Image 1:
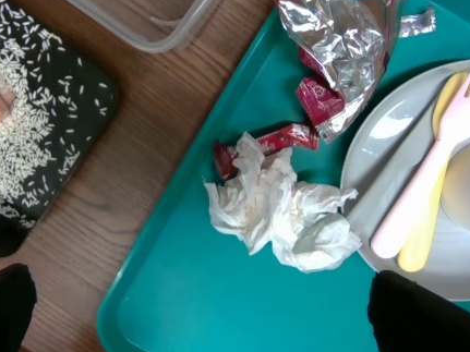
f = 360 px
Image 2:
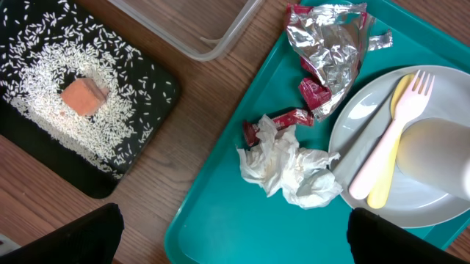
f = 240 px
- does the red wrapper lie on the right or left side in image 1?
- Right
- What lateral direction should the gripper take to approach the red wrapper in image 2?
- Right
